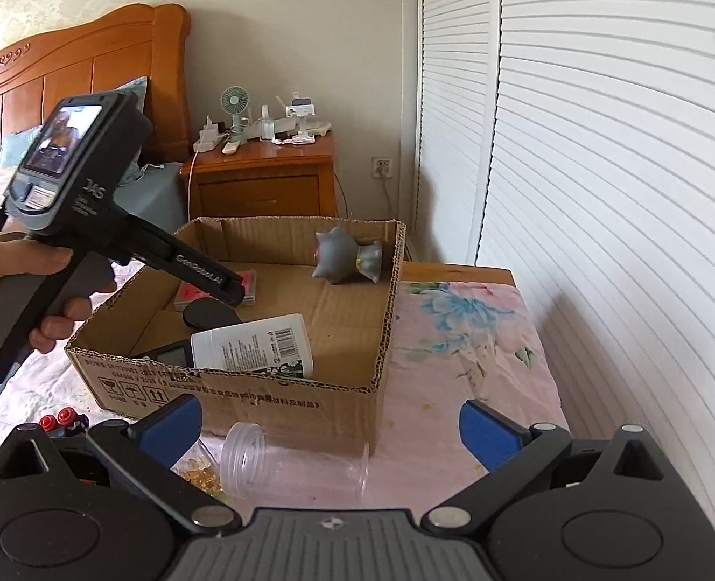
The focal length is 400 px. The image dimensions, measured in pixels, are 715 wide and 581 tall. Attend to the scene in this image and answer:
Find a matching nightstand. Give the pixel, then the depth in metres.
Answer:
(264, 181), 1.152 metres

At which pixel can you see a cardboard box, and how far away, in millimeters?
(238, 396), 247 millimeters

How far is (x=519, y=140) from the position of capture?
596 mm

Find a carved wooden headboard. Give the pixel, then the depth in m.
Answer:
[76, 54], 1.033 m

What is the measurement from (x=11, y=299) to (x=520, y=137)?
0.68 meters

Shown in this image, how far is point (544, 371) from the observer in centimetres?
33.8

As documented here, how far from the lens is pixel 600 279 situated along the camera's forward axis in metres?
0.42

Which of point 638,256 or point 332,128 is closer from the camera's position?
point 638,256

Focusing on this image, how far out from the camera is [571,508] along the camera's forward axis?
0.05 m

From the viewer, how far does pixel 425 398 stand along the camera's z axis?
0.32m

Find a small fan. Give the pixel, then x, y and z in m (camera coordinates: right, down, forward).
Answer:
(235, 102), at (-0.402, -0.638, 1.203)

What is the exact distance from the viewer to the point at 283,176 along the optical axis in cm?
114.9

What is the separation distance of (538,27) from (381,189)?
1.17 meters

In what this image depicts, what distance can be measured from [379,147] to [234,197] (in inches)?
25.26

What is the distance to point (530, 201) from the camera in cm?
58.6

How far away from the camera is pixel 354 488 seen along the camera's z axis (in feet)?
0.83

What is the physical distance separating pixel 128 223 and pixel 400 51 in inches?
56.35

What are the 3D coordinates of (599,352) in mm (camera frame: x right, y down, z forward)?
(294, 71, 418)

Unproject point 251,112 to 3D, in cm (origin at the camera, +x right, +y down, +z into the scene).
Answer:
(-38.5, -66.8, 136.0)

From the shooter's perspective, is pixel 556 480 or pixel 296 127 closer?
pixel 556 480

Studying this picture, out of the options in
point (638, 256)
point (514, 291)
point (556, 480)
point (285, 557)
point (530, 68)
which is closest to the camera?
point (285, 557)
